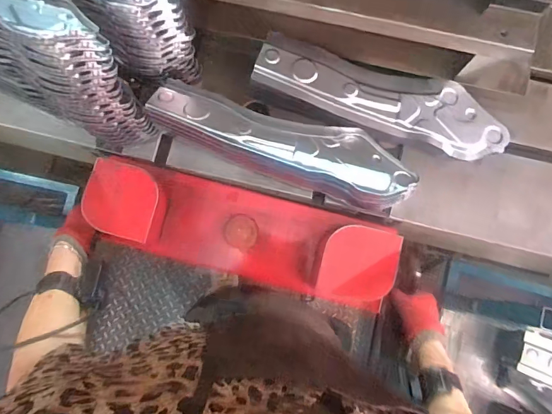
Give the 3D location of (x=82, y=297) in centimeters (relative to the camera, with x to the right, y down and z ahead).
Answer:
(-26.6, 12.5, 53.3)

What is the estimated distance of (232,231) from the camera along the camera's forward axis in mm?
686

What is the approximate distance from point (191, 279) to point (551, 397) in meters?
0.963

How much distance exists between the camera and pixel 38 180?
1.155 meters

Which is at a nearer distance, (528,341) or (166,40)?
(166,40)

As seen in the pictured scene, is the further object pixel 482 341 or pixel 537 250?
pixel 482 341

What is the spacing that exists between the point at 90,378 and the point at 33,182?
1069 millimetres

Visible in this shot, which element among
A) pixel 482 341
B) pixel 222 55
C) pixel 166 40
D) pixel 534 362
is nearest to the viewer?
pixel 166 40

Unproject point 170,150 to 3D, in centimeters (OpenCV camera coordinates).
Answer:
(-19.6, -10.4, 71.7)

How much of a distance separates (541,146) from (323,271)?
43.7 centimetres

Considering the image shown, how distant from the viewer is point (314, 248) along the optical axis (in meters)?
0.709

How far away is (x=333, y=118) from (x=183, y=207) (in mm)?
311

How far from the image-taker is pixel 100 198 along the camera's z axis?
0.649 metres

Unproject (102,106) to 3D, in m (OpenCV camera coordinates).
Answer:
(-0.269, -0.155, 0.599)

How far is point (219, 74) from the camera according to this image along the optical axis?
78.3 centimetres

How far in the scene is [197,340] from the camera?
353 mm

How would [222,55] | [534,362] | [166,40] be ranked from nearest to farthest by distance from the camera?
[166,40] < [222,55] < [534,362]

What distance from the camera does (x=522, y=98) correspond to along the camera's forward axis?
715mm

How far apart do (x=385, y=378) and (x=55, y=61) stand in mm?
623

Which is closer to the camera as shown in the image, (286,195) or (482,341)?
(286,195)

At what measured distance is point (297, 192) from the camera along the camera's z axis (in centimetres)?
71.7

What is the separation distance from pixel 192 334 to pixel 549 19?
868 millimetres

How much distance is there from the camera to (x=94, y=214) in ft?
2.096
